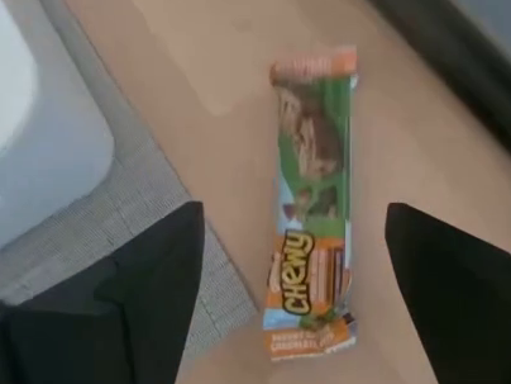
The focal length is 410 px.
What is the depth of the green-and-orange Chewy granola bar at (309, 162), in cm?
18.8
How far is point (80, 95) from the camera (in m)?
0.169
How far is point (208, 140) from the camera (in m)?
0.198
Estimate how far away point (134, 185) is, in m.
0.193
